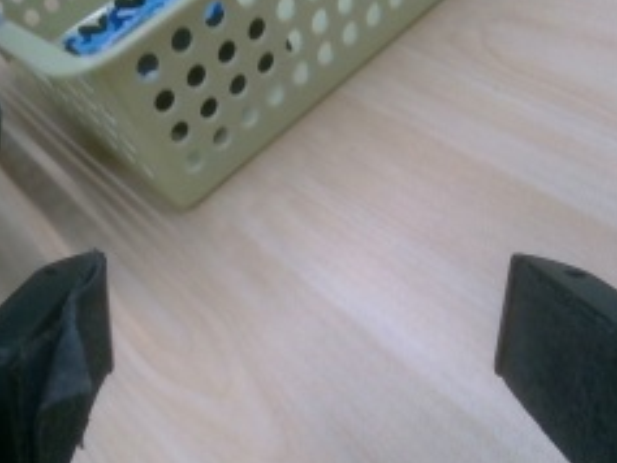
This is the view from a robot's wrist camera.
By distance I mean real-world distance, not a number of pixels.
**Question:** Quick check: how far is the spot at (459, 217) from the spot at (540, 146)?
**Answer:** 1.7 inches

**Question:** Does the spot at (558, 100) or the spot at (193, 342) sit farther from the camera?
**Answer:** The spot at (558, 100)

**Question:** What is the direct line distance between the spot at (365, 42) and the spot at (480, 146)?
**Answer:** 2.9 inches

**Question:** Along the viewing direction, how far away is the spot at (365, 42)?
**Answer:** 10.2 inches

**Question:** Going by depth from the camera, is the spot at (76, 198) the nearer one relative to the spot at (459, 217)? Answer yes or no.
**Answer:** No

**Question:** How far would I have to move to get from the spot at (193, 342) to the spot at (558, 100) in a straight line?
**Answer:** 6.7 inches

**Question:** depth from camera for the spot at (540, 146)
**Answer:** 8.8 inches

